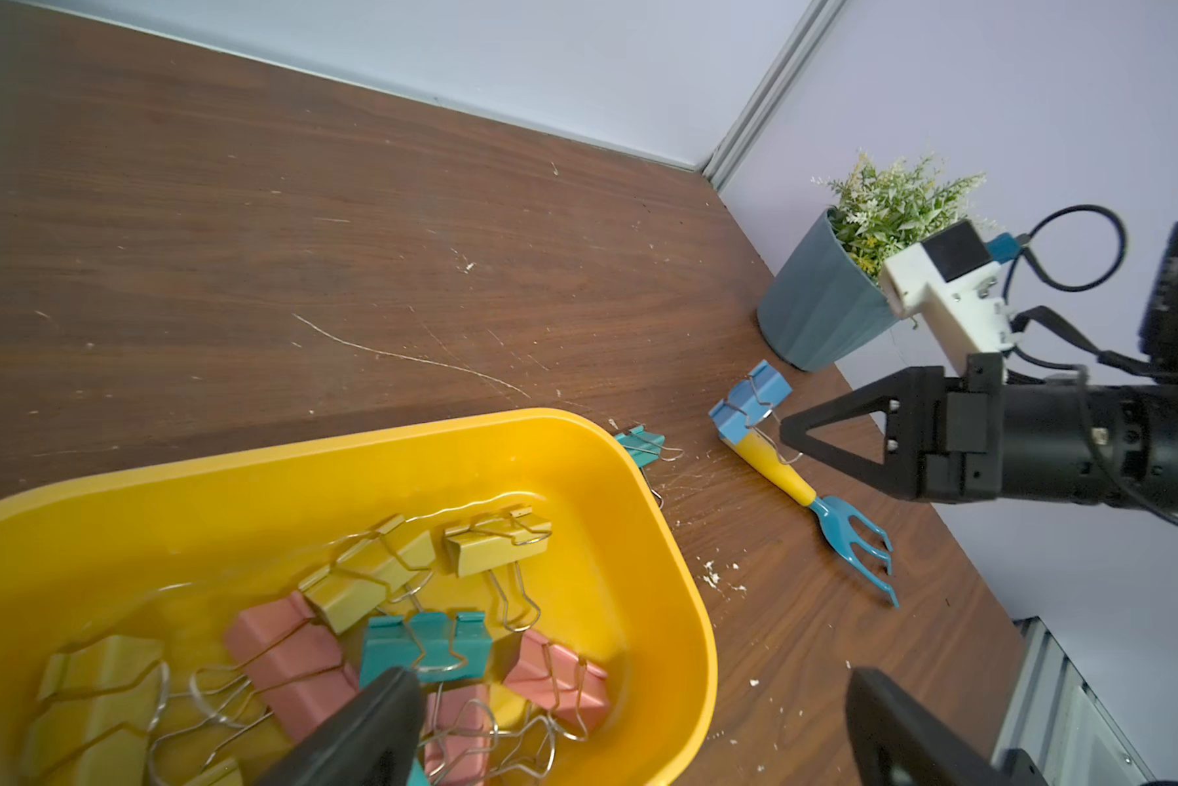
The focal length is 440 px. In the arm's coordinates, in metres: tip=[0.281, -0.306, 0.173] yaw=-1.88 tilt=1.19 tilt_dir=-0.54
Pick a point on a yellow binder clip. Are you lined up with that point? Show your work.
Yellow binder clip: at (109, 708)
Spot straight below the gripper: (473, 733)
Gap right in the picture ≈ -0.123 m
Gap up in the picture ≈ 0.003 m
Picture right, in the arm's axes = (cos(yaw), sin(yaw)) = (cos(-1.88), sin(-1.88)) = (-0.304, -0.953)
Picture up, in the arm's axes = (-sin(yaw), cos(yaw)) = (0.953, -0.304)
Move = gap right × picture right + gap up × picture up = -0.123 × (-0.304, -0.953) + 0.003 × (0.953, -0.304) = (0.040, 0.116) m
New position = tip + move = (0.281, -0.306) + (0.040, 0.116) = (0.321, -0.190) m
Length of the move = √(0.040² + 0.116²) = 0.123 m
Lined up (within 0.02 m)? 0.123 ≥ 0.02, so no
